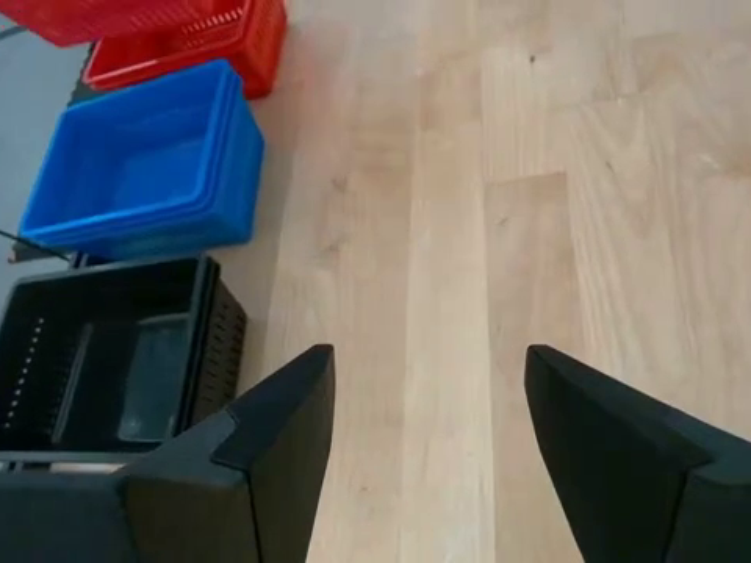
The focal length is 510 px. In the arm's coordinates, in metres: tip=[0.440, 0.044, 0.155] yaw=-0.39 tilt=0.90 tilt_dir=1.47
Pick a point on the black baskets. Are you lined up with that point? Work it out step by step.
Black baskets: pixel (99, 368)
Where the gripper would land if lowered vertically: (520, 477)
Gap right in the image ≈ -0.274 m
Gap up in the image ≈ 0.083 m
Image right, in the arm's axes = (cos(yaw), sin(yaw)) = (cos(-0.39), sin(-0.39)) = (0.925, -0.380)
Image up, in the arm's axes = (-sin(yaw), cos(yaw)) = (0.380, 0.925)
Move = gap right * image right + gap up * image up = -0.274 * (0.925, -0.380) + 0.083 * (0.380, 0.925) = (-0.222, 0.181) m
Goal = tip + move = (0.440, 0.044) + (-0.222, 0.181) = (0.218, 0.225) m
Length of the move = sqrt((-0.222)^2 + 0.181^2) = 0.286 m
Lined up (within 0.02 m)? 0.286 >= 0.02, so no
